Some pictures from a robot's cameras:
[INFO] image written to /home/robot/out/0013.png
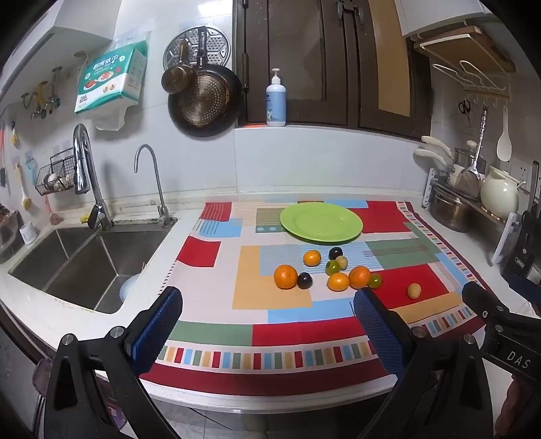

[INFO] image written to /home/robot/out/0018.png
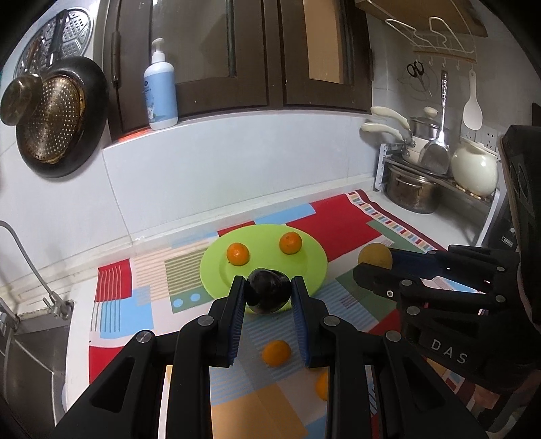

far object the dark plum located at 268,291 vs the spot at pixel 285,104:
spot at pixel 285,104
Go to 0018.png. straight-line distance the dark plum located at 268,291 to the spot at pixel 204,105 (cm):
42
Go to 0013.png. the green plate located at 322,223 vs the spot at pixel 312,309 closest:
spot at pixel 312,309
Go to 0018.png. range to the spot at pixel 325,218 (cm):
49
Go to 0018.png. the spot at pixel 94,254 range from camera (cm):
33
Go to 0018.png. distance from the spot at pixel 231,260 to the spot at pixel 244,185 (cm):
17
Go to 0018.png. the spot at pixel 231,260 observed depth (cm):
35
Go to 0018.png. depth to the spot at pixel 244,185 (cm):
44
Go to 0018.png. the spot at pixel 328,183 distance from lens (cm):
55
